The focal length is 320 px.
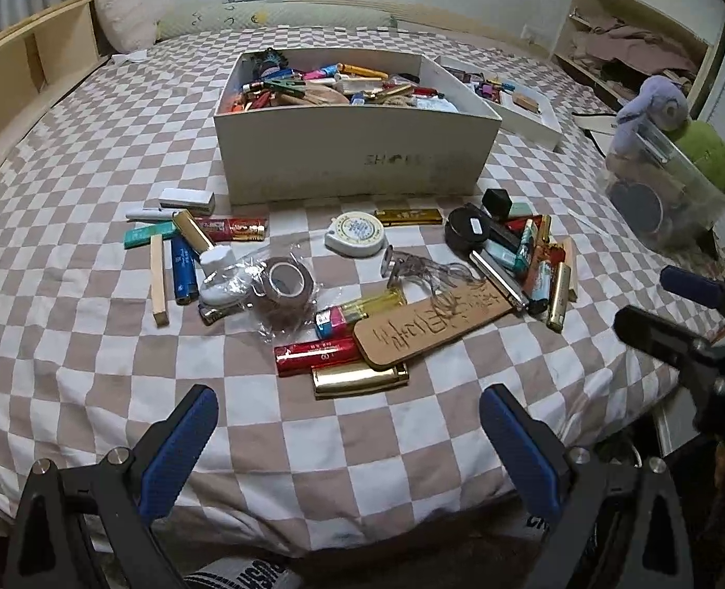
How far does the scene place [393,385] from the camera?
0.768 feet

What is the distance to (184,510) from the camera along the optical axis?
0.525 feet

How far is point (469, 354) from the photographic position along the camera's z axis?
25.8 cm

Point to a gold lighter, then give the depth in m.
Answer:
(360, 380), 0.228 m

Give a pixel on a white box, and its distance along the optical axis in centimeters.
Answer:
[357, 156], 31.4 centimeters

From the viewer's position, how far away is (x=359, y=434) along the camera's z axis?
21.1cm

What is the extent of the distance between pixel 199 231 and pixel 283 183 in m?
0.10

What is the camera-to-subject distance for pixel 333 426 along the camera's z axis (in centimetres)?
21.1

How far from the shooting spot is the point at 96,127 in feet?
1.27

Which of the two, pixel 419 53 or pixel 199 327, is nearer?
pixel 199 327

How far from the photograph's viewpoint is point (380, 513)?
0.602 ft

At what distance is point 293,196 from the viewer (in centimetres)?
34.2

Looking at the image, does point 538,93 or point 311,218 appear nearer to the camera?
point 311,218

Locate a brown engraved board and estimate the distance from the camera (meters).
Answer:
[432, 328], 0.257 meters

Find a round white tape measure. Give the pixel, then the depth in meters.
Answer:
[355,234], 0.302 meters

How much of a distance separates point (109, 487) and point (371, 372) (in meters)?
0.20

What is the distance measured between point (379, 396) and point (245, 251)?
183 millimetres

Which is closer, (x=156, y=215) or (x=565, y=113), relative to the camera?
(x=156, y=215)

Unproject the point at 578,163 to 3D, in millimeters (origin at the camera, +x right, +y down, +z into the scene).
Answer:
(472, -282, 534)

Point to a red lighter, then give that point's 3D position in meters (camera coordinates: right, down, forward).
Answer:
(318, 354), at (-0.033, 0.045, 0.234)

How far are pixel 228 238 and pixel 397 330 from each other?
18.7 cm

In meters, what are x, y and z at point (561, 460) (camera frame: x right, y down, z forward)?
(0.055, 0.044, 0.065)
